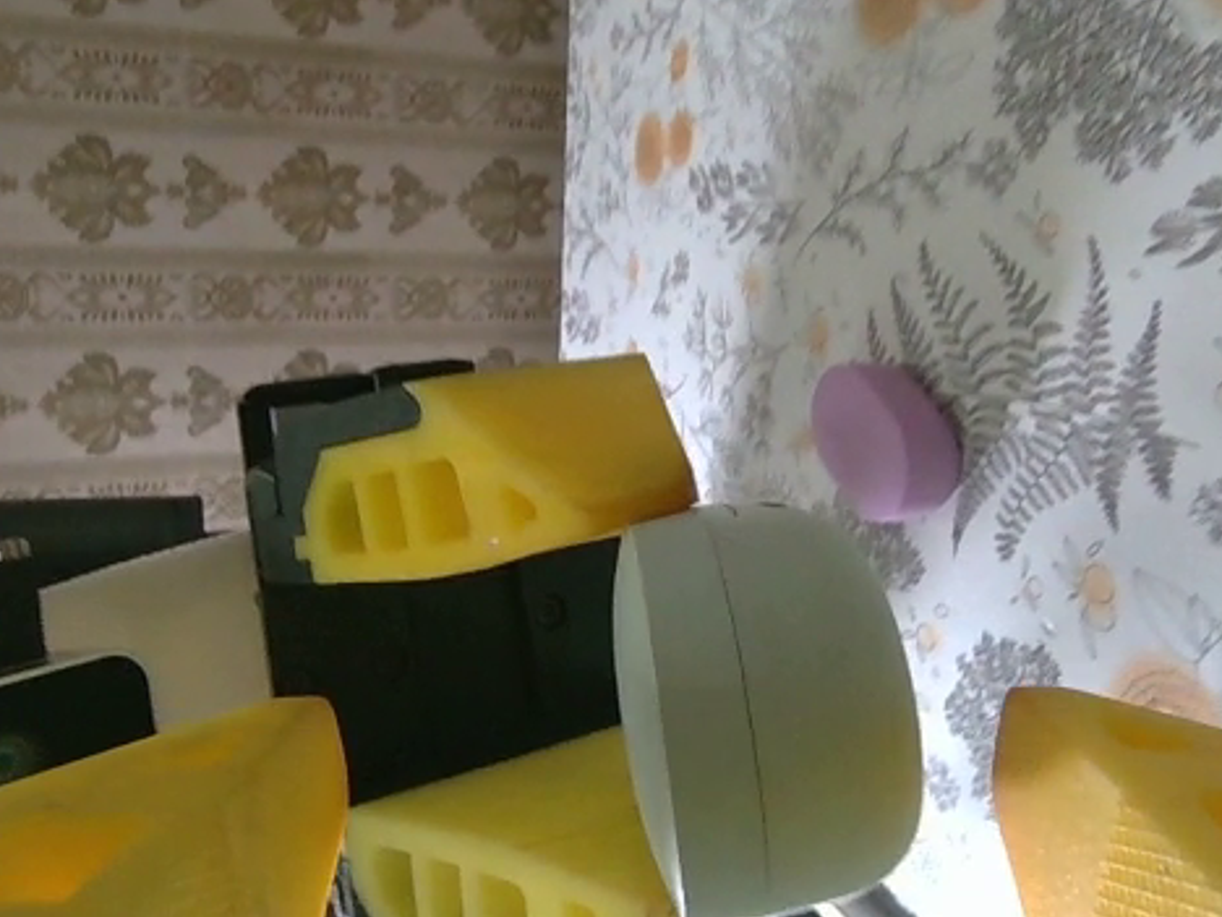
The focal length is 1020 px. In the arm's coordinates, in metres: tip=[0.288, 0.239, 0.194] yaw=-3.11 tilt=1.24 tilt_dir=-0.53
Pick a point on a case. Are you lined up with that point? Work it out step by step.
Case: at (792, 704)
Where the gripper would land if lowered straight down: (670, 740)
Offset right in the image: about 0.009 m
Offset up in the image: about 0.004 m
Image right, in the arm's axes = (cos(yaw), sin(yaw)) = (cos(-3.11), sin(-3.11)) = (-1.000, -0.032)
Image up, in the arm's axes = (-sin(yaw), cos(yaw)) = (0.032, -1.000)
Move = offset right * image right + offset up * image up = 0.009 * (-1.000, -0.032) + 0.004 * (0.032, -1.000) = (-0.009, -0.004) m
New position = tip + move = (0.288, 0.239) + (-0.009, -0.004) = (0.279, 0.235) m
Length of the move = sqrt((-0.009)^2 + (-0.004)^2) = 0.010 m
Lined up (within 0.02 m)? 0.010 < 0.02, so yes
